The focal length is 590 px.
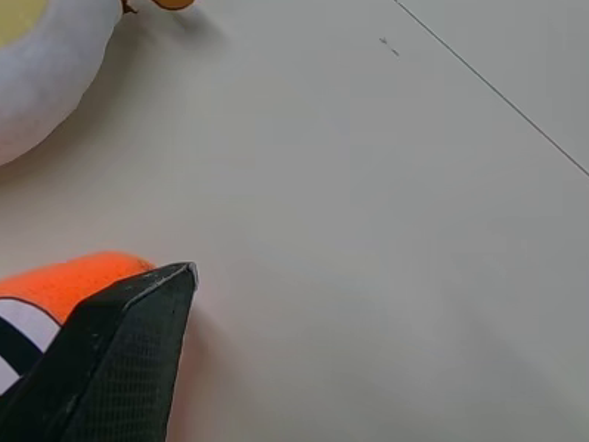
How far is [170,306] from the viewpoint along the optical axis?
3.64 inches

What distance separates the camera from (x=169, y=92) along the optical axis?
0.231 m

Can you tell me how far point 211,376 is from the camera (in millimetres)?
168

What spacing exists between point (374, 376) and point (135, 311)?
0.105m

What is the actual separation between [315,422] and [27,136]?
0.129 metres

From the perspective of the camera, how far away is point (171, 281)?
94mm

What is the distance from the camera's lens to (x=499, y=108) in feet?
0.738

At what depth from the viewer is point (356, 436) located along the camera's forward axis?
0.160 metres

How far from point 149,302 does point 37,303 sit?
79mm

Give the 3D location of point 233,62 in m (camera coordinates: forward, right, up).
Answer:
(0.238, -0.024, 0.064)

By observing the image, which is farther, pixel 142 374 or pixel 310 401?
pixel 310 401

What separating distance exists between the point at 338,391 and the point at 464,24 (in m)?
0.167

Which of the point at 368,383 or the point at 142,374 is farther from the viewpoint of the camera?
the point at 368,383

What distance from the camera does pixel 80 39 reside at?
20.1 centimetres

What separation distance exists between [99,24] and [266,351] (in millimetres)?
128

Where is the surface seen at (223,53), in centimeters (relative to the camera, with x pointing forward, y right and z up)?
(24.0, -2.8, 6.8)

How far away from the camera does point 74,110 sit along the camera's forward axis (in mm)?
220

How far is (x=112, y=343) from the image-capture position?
0.071 meters

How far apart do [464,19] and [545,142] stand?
0.222 ft

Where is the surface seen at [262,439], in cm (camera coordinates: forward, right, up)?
(15.9, -0.9, -5.9)
